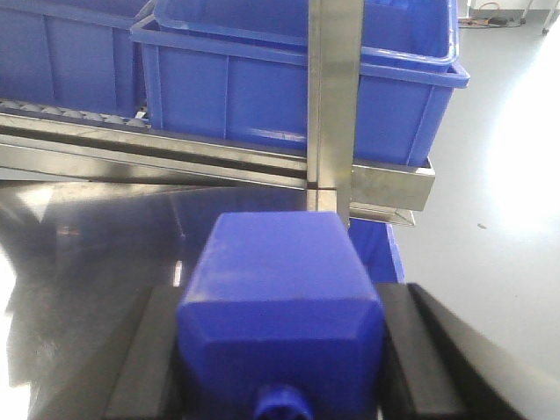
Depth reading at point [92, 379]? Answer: It's roughly 78 millimeters from the lens.
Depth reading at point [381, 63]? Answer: It's roughly 593 millimeters from the lens.
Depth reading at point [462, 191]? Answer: It's roughly 2062 millimeters from the lens.
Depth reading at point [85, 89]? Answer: It's roughly 702 millimeters from the lens.
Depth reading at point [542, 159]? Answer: It's roughly 2325 millimeters from the lens.
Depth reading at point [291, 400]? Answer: It's roughly 81 millimeters from the lens.
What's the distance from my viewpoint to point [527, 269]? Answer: The camera is 1623 millimeters from point [527, 269].
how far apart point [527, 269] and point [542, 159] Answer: Somewhere around 985 millimeters.
